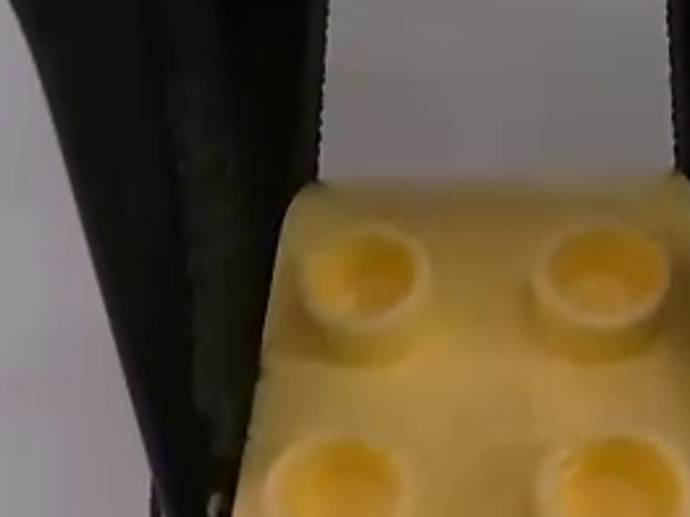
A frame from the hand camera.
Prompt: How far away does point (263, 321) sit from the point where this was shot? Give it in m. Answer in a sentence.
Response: From the viewpoint of this photo, point (263, 321) is 0.081 m away.

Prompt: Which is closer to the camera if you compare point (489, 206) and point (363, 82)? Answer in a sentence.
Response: Weighing point (489, 206) against point (363, 82) for camera distance, the nearer is point (489, 206).

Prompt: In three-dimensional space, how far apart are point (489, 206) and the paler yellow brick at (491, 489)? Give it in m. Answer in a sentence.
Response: Taking depth into account, point (489, 206) and the paler yellow brick at (491, 489) are 0.025 m apart.

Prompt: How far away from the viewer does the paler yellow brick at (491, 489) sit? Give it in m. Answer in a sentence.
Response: In camera coordinates, the paler yellow brick at (491, 489) has a depth of 0.070 m.

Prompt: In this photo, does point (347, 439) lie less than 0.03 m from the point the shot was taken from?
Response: no

